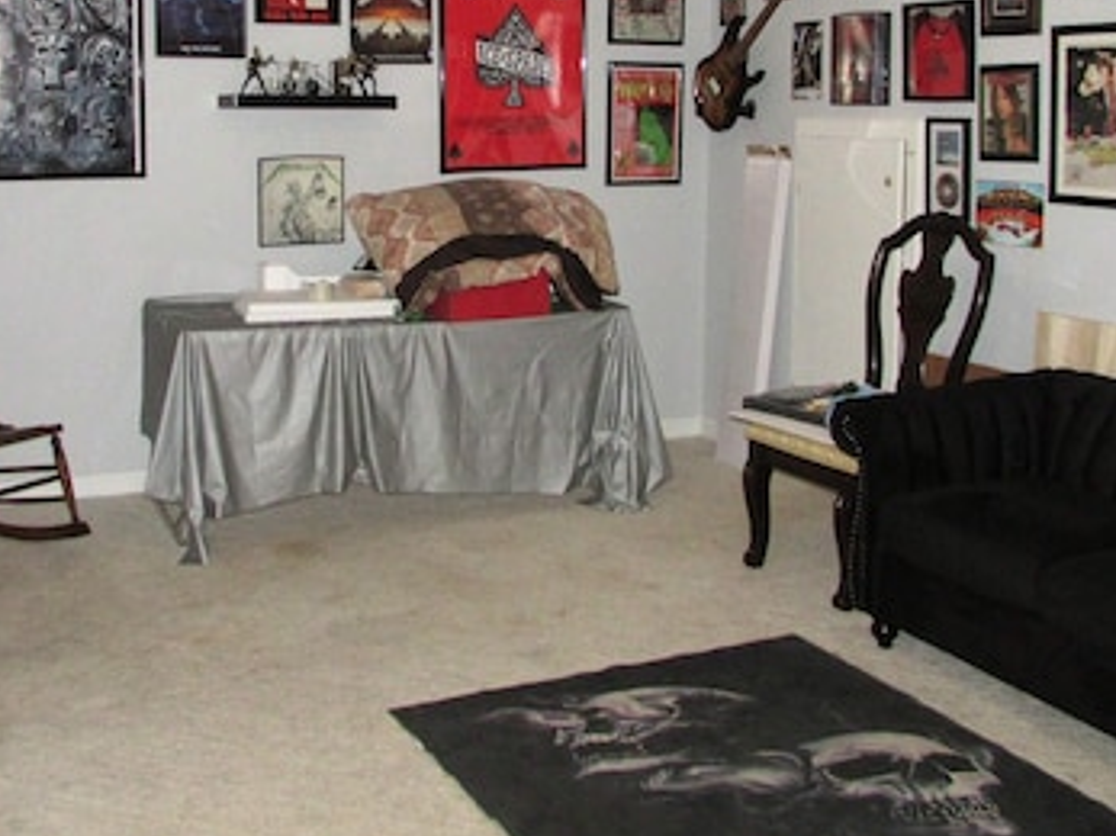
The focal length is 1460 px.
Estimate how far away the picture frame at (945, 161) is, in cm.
539.5
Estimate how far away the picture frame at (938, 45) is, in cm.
542.6
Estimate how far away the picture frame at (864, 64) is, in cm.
583.6
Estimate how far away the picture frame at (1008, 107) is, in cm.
509.8
